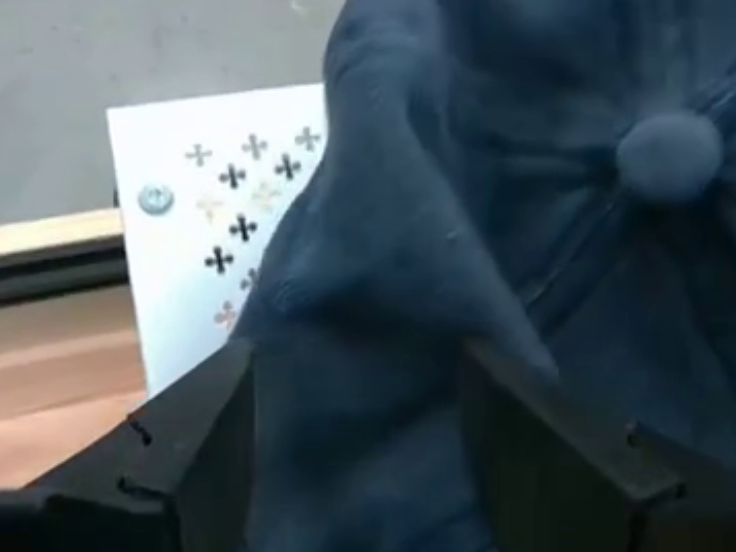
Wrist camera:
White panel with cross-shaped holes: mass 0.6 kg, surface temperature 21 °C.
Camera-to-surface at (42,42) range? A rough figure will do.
123 cm
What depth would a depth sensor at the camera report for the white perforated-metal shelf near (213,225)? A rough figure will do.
18 cm
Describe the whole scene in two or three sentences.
A dark blue fabric cap with a covered button fills much of the view, with black gripper jaws at the bottom edge. Behind it on the left is a white panel with cross-shaped holes and a screw. A grey surface and some wood-coloured and black strips are visible in the background.
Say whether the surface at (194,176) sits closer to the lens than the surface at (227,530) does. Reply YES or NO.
NO
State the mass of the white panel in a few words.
0.6 kg
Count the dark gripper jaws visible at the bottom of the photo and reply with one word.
Two
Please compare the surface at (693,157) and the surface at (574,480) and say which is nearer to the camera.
the surface at (574,480)
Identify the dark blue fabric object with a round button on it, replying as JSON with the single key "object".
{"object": "cap"}
